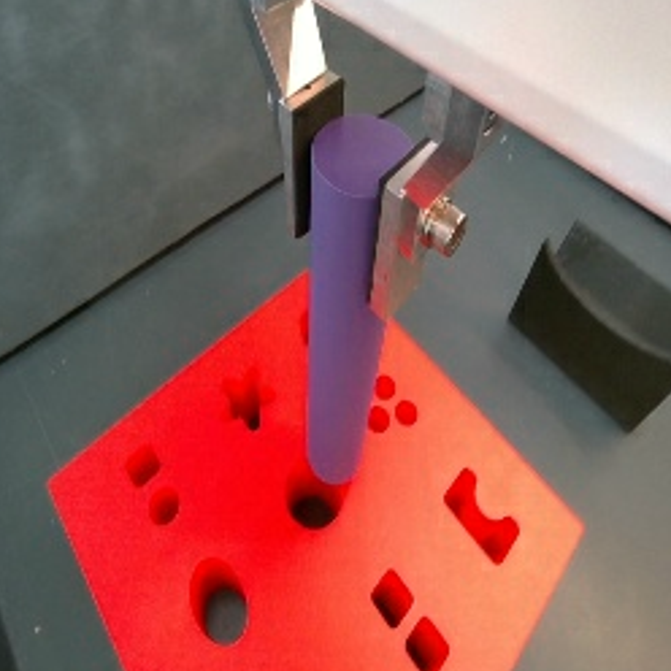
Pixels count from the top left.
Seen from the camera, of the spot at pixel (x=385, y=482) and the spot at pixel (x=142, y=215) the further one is the spot at pixel (x=142, y=215).
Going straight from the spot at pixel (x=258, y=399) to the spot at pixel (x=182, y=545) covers 100 mm.
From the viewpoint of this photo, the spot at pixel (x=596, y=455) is 334 mm away.
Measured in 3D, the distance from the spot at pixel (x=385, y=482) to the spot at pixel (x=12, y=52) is 367 mm.
